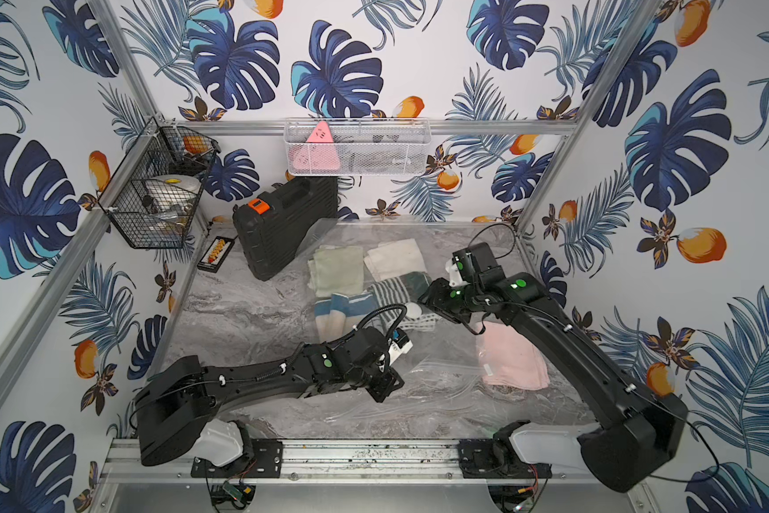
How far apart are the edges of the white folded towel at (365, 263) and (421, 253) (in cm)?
19.3
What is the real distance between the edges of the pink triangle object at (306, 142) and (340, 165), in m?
0.12
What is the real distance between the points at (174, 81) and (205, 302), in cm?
61.8
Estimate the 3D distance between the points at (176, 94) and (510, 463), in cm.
118.9
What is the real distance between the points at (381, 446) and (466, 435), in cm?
20.6
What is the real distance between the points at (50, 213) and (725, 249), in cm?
121.0
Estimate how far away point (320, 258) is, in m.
1.10
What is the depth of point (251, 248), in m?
0.92
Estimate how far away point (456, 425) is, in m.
0.81
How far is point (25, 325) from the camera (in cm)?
54.0
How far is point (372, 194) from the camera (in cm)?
118.5
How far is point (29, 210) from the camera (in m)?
0.57
